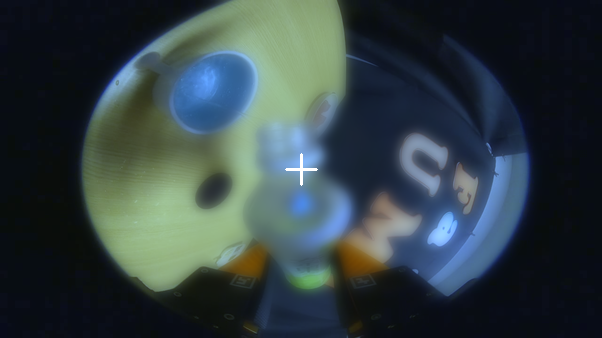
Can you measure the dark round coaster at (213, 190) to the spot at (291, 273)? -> 28.3 centimetres
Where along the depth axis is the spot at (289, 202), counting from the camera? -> 7.4 centimetres
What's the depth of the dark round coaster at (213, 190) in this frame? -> 30.6 centimetres
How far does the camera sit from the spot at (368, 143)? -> 66.9 centimetres
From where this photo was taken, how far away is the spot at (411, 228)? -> 56.8 centimetres
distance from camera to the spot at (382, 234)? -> 58.9 centimetres
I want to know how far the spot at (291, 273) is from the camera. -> 11.1 centimetres
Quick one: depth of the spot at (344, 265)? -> 9.0 centimetres
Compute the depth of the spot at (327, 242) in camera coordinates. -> 7.6 centimetres
